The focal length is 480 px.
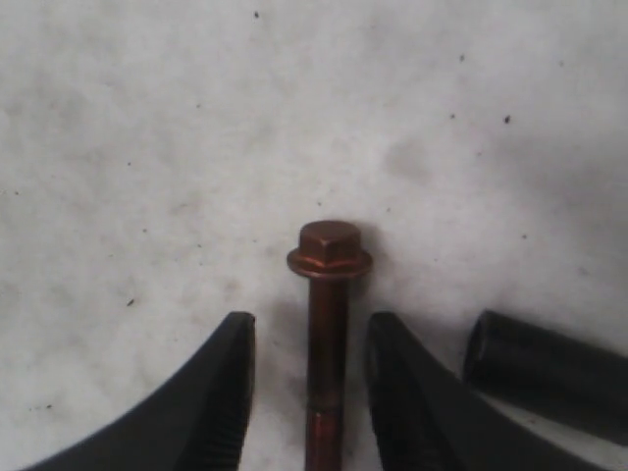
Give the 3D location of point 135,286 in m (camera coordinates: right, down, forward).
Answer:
(-0.053, 0.021, 0.142)

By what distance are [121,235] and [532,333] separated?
111mm

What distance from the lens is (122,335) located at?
0.481ft

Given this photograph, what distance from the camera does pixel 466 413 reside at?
75 millimetres

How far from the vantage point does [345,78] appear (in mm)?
114

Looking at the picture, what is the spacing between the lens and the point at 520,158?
106 millimetres

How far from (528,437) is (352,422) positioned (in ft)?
0.220

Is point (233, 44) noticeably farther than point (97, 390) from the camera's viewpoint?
No

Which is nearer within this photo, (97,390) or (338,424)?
(338,424)

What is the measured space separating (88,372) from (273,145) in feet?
0.314

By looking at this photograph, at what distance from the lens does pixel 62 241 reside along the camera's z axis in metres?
0.147

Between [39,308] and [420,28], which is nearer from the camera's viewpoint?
[420,28]

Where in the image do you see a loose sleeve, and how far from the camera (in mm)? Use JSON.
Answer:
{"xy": [549, 377], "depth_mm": 98}

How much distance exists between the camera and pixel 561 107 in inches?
4.01

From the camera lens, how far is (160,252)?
137 mm

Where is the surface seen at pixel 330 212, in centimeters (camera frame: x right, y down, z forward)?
(0.4, -0.1, 12.1)

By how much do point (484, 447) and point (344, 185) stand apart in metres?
0.067

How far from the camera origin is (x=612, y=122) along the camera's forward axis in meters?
0.100
